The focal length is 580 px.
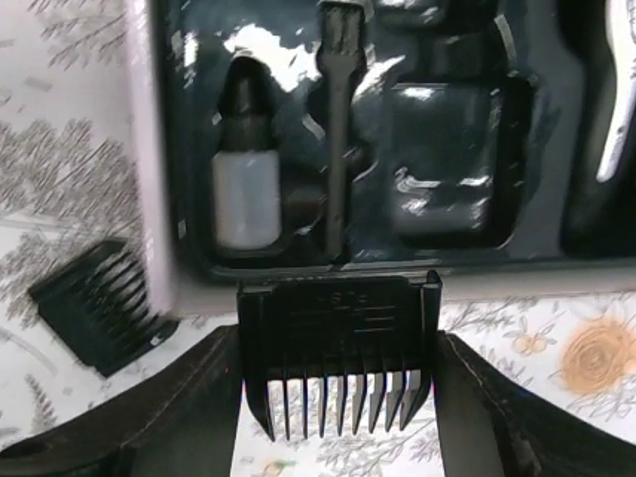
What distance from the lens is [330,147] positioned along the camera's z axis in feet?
0.641

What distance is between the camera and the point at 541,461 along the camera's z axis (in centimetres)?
6.8

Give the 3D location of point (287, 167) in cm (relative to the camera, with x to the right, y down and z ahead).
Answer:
(-1.0, -2.3, 19.6)

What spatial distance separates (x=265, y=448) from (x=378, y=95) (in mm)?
178

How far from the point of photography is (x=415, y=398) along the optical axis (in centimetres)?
15.7

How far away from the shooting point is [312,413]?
0.545 ft

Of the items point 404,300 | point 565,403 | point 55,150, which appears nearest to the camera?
point 404,300

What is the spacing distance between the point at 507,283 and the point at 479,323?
0.071m

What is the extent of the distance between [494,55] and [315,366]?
4.89 inches

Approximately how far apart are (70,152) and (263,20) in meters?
0.099

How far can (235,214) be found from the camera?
0.641 feet

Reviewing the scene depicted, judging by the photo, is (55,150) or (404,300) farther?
(55,150)

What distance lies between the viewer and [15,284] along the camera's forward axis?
0.239 m

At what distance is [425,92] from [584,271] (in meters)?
0.094

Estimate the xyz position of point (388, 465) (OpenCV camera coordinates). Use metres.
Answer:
(0.037, 0.119, 0.297)

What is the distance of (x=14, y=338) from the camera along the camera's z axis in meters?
0.245

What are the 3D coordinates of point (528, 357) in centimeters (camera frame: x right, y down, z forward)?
(10.9, 6.2, 29.5)

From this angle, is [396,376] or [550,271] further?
[550,271]

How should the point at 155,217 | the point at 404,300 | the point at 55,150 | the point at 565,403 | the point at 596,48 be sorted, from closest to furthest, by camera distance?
the point at 404,300 < the point at 155,217 < the point at 596,48 < the point at 55,150 < the point at 565,403

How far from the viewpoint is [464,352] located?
0.401 feet

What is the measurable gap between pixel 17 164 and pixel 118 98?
4.6 cm

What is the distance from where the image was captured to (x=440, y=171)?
21.0 cm

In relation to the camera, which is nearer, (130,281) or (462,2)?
(462,2)
